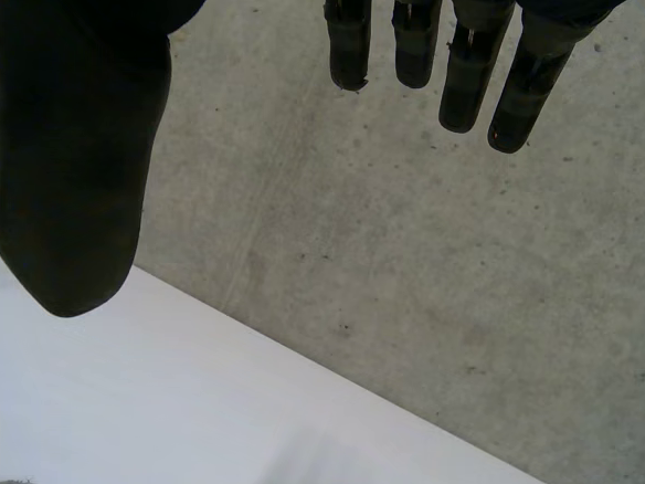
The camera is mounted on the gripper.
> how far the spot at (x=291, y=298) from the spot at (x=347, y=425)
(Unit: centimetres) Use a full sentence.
A straight line from the spot at (x=291, y=298) to the spot at (x=347, y=425) would be 22.2 centimetres long.
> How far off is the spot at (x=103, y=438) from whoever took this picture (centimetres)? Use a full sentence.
Along the camera's viewing axis, the spot at (x=103, y=438) is 42.2 centimetres out.
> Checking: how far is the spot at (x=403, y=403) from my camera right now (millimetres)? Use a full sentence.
Along the camera's viewing axis, the spot at (x=403, y=403) is 690 millimetres out.
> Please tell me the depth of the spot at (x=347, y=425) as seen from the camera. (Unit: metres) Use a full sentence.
From the viewpoint of this photo, the spot at (x=347, y=425) is 0.598 metres away.
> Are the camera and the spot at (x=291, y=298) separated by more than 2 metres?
nope
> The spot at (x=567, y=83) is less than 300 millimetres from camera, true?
nope
